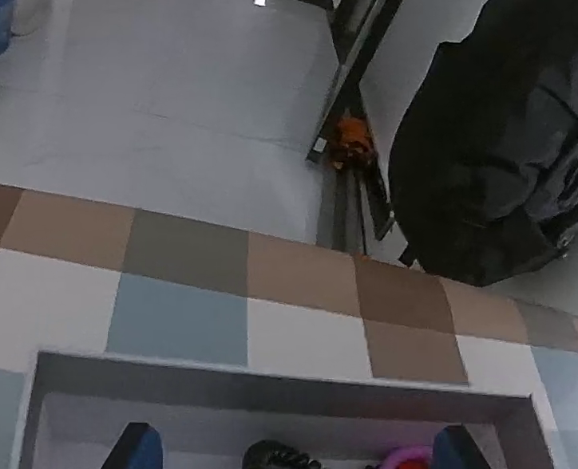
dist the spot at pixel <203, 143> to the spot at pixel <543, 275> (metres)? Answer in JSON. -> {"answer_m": 0.774}
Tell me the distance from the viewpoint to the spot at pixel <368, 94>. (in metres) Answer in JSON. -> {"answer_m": 1.321}
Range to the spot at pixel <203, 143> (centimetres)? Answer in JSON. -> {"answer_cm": 107.5}
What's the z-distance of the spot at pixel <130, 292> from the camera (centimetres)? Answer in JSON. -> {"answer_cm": 21.7}
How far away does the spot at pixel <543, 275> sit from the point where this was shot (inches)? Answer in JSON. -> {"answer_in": 20.8}
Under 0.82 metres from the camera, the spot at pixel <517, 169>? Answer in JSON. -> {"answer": true}
